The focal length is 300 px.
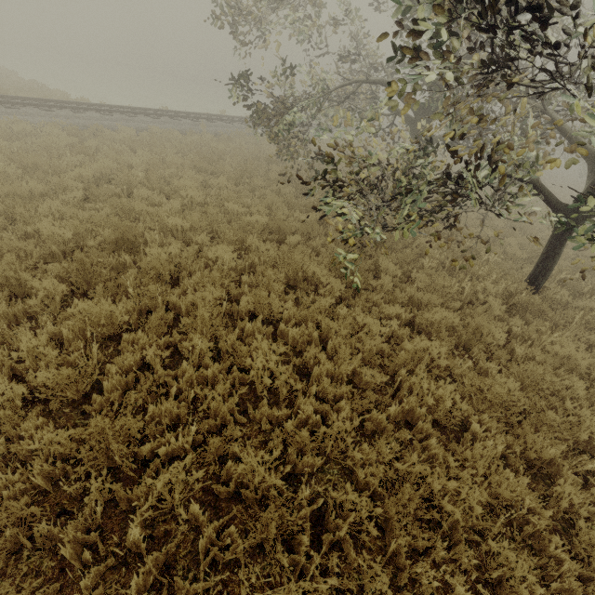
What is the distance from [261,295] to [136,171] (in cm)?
746

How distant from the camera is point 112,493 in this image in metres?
2.89

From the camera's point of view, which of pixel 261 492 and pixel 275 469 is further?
pixel 275 469

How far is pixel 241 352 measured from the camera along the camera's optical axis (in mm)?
4301

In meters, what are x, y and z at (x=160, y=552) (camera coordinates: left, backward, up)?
(1.13, -2.46, -2.11)

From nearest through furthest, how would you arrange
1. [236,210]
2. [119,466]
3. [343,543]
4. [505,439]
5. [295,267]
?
[343,543]
[119,466]
[505,439]
[295,267]
[236,210]

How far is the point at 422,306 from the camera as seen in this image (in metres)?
6.39

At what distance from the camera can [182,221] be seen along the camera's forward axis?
6906 mm

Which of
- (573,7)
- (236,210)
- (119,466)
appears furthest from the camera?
(236,210)

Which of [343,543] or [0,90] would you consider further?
[0,90]

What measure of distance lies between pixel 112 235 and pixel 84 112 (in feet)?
43.5

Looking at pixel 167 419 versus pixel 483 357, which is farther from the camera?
pixel 483 357

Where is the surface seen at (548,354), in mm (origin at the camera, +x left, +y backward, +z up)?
(-4550, -5402, -1038)

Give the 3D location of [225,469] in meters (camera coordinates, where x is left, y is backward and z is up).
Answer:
(0.76, -3.14, -1.81)

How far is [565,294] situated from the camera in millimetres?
7195

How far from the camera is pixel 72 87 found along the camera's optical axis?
28828mm

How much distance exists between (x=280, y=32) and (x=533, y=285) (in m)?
10.3

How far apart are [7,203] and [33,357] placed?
181 inches

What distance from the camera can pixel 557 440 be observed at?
13.8 ft

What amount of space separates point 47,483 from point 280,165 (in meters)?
14.4

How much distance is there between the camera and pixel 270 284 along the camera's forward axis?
5.86 meters
